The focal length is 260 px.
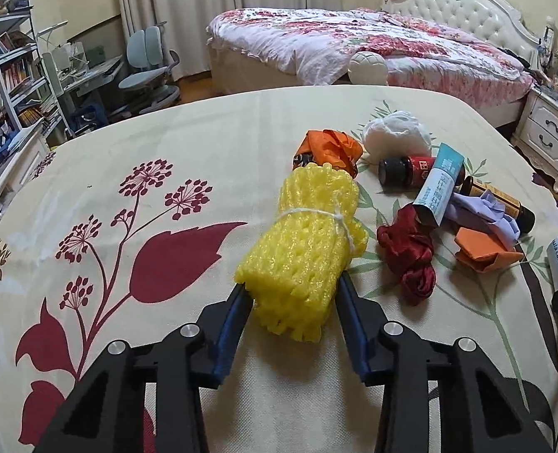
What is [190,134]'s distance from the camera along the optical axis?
10.06 inches

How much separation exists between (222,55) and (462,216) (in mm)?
1758

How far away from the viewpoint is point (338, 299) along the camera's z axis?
0.100 m

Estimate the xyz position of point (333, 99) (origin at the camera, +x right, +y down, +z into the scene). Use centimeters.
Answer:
(6.6, -15.8, 28.5)

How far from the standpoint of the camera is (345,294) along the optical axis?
9.7 cm

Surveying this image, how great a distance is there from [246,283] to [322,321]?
0.035 meters

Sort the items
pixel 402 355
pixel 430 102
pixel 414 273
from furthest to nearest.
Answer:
pixel 430 102, pixel 414 273, pixel 402 355

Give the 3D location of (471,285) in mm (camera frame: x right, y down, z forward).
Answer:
(116, 37, 120)

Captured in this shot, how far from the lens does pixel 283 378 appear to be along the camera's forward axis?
10.4cm

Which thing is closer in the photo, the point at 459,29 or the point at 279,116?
the point at 279,116

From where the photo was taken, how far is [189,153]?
0.756 ft

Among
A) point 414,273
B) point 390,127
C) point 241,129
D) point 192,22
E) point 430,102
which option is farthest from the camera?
point 192,22

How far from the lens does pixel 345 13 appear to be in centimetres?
161.0

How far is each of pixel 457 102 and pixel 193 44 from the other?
8.741ft

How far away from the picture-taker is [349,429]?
84mm

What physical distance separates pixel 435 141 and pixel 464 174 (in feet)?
0.271

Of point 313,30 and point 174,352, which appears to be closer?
point 174,352

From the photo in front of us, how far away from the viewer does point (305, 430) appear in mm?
86

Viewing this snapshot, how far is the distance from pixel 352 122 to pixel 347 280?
0.652ft

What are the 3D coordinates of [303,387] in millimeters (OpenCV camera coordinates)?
(10, 74, 100)

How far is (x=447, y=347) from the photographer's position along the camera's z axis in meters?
0.066

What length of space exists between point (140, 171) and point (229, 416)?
0.221 meters

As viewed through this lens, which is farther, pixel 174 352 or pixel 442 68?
pixel 442 68
